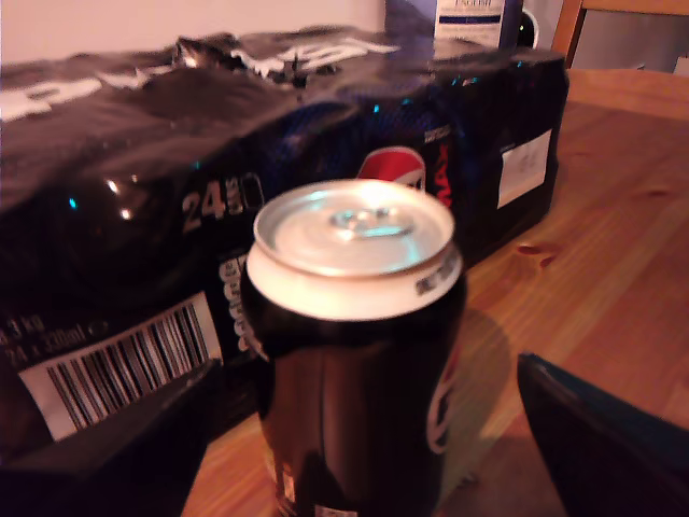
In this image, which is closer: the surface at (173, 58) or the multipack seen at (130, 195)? the multipack seen at (130, 195)
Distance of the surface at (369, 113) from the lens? 22.1 centimetres
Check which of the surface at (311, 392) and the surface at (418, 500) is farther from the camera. the surface at (418, 500)
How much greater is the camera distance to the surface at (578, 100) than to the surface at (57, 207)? 61.0 centimetres
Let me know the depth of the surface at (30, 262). 13.5 centimetres
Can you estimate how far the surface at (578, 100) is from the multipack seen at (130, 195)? 76.4 centimetres
